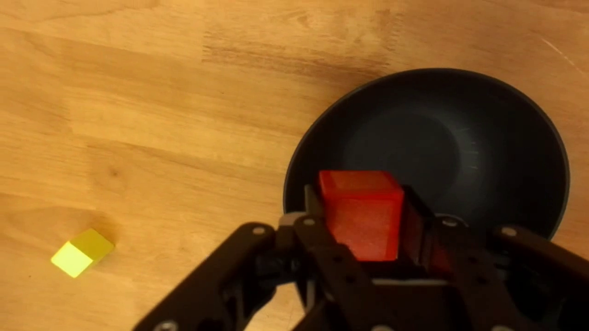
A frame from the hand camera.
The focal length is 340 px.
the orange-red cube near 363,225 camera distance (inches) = 6.0
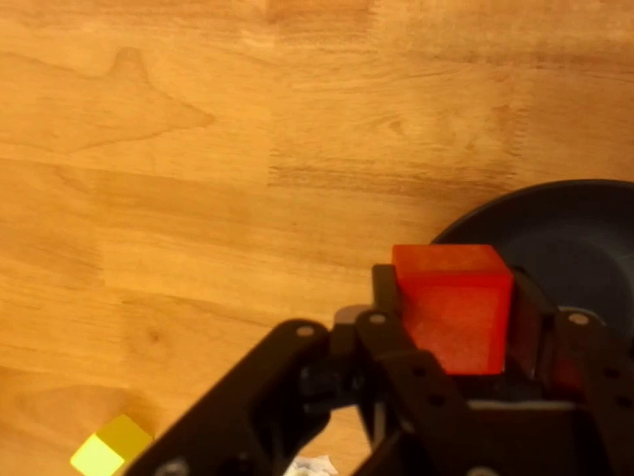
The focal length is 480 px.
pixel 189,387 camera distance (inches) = 13.4
